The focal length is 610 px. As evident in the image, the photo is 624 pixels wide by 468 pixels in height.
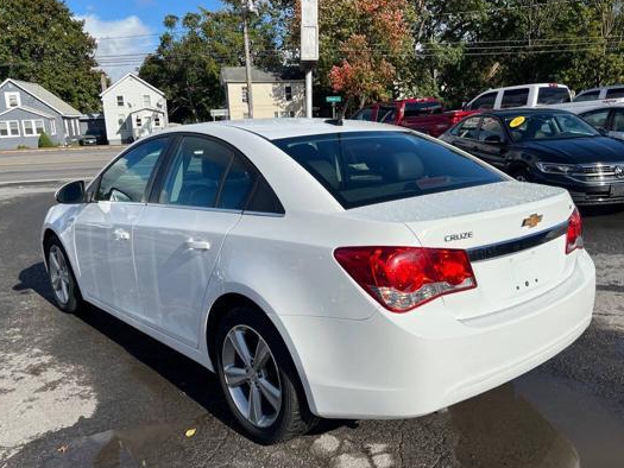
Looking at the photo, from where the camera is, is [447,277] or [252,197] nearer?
[447,277]

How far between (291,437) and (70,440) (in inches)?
49.0

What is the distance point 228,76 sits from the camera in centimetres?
5515

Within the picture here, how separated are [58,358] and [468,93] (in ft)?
154

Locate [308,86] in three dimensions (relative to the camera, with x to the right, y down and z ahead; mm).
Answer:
(-71, -3071, 12699)

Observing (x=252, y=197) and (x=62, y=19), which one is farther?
(x=62, y=19)

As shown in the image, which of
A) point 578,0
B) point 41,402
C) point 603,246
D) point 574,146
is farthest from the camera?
point 578,0

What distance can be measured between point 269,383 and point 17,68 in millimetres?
76373

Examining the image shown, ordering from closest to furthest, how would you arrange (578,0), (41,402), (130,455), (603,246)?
(130,455)
(41,402)
(603,246)
(578,0)

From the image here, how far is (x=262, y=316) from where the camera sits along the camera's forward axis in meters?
2.86

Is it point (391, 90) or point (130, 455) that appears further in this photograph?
point (391, 90)

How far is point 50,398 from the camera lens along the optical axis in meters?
3.80

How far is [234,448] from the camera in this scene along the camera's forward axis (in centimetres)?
309

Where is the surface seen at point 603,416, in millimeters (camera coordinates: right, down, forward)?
(1577, 988, 3219)

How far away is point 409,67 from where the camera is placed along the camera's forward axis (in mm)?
43545

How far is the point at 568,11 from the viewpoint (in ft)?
137

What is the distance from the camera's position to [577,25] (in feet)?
129

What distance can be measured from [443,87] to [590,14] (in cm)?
1224

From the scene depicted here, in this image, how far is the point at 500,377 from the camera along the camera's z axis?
8.69 ft

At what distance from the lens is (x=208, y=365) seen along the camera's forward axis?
3.38m

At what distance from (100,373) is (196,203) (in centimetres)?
150

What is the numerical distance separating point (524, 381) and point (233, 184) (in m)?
2.12

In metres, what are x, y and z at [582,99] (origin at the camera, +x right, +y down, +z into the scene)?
(10.46, -5.20, 23.27)
